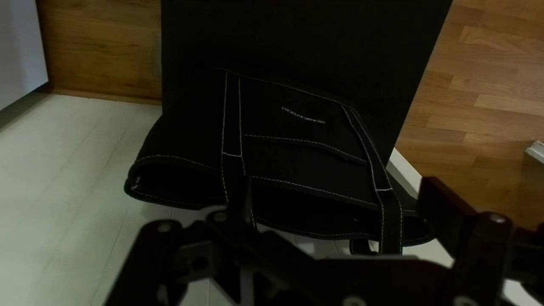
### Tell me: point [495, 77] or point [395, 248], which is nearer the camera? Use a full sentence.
Depth-wise, of point [495, 77] and point [395, 248], the nearer is point [395, 248].

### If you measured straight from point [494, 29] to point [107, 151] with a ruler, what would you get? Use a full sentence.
Between point [494, 29] and point [107, 151], the distance is 51.7 in.

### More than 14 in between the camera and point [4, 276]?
Yes

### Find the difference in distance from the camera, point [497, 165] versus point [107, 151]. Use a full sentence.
In this image, point [497, 165] is behind point [107, 151] by roughly 27.9 in.

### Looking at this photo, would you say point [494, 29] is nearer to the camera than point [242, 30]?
No

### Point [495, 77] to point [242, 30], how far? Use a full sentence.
The distance of point [495, 77] from point [242, 30] is about 44.3 in.

